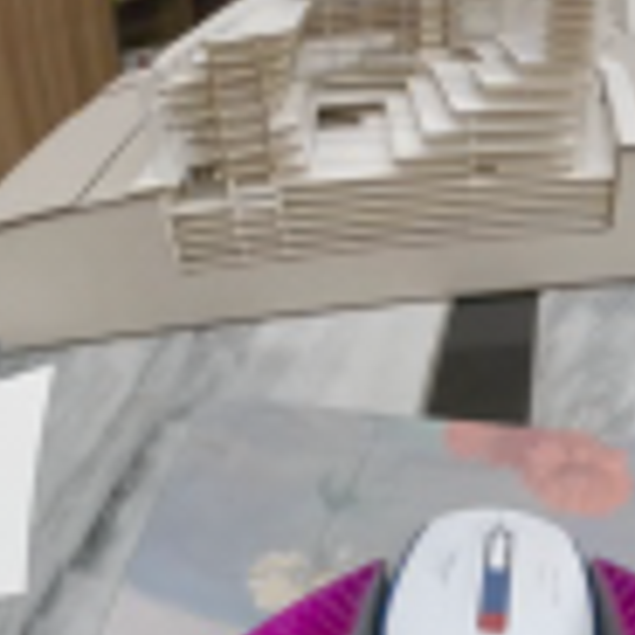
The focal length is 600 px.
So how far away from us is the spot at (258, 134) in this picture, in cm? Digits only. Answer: 27.7
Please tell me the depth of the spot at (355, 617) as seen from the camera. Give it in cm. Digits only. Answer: 12.5
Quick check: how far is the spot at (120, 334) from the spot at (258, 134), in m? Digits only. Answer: 0.147
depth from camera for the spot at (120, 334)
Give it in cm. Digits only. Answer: 34.7
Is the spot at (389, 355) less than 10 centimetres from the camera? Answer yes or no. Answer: no
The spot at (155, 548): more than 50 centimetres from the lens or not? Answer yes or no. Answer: no
